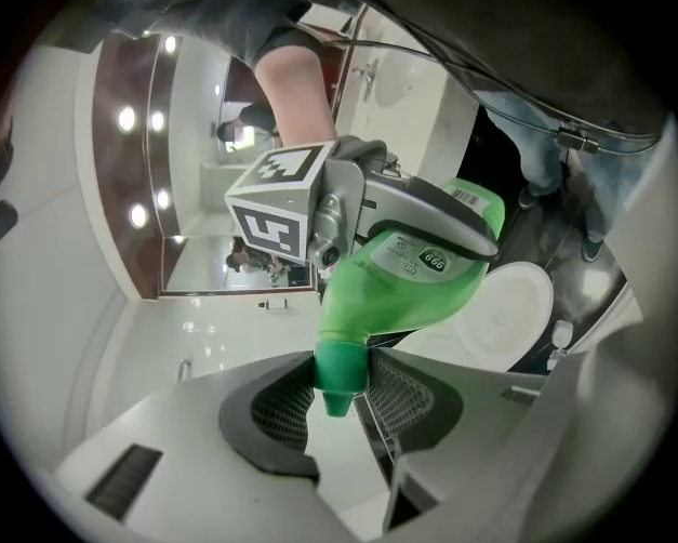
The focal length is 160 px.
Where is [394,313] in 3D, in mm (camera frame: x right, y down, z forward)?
(37, 28, 106)

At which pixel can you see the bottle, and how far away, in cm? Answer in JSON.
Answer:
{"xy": [417, 269], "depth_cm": 10.9}

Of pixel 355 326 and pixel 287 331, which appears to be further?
pixel 287 331

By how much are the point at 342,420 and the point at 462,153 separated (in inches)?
45.84

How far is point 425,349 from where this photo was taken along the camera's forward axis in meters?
0.647

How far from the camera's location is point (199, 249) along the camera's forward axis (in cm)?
91.8

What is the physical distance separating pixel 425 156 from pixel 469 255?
0.497 metres

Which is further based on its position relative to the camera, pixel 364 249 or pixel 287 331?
pixel 287 331

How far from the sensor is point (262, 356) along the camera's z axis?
703mm

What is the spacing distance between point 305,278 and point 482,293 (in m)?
1.047

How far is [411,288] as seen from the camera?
10.6 centimetres

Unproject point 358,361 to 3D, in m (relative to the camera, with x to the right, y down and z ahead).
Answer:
(0.010, 0.049, 0.081)

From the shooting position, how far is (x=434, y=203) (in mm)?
102

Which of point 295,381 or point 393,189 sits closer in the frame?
point 295,381

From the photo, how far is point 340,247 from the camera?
0.144 meters

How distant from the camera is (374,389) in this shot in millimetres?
76

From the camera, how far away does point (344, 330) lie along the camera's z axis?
0.104 m

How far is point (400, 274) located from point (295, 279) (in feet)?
3.519
